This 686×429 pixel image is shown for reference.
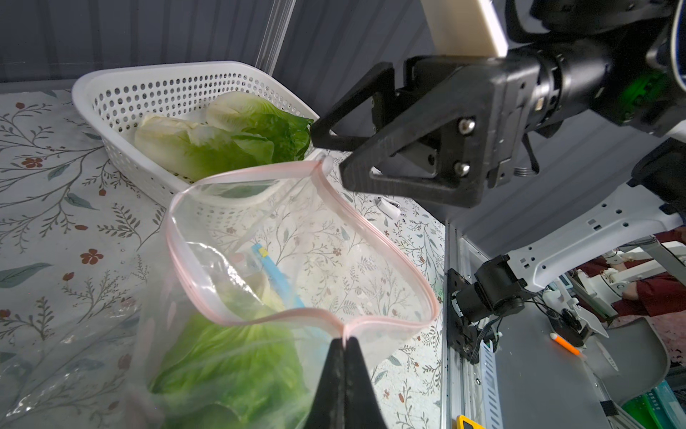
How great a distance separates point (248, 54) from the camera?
0.675m

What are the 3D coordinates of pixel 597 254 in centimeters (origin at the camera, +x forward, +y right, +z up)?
(35.4, 37.6, -5.6)

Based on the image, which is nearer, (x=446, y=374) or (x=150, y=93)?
(x=150, y=93)

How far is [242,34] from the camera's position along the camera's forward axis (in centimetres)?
61.1

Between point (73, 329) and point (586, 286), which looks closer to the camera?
point (73, 329)

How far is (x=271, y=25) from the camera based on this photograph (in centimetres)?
66.8

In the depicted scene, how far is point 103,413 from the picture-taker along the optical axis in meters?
0.193

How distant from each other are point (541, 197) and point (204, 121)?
32.43 inches

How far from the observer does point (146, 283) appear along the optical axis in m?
0.259

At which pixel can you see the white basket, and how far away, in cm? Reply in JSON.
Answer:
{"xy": [85, 93], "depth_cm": 25.9}

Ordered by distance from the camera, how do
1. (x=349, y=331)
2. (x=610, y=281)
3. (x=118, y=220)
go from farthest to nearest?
(x=610, y=281), (x=118, y=220), (x=349, y=331)

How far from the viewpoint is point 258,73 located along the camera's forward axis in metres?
0.504

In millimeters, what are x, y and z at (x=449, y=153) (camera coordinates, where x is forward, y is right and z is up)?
(124, 55, 29)

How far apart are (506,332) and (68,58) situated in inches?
37.49

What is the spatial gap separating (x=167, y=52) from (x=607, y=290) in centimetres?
172.1

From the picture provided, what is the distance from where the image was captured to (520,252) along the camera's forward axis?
1.352 feet

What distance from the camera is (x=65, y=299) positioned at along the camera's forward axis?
0.220 meters

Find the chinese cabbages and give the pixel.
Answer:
(230, 357)

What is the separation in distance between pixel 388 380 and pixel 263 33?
81.9 cm
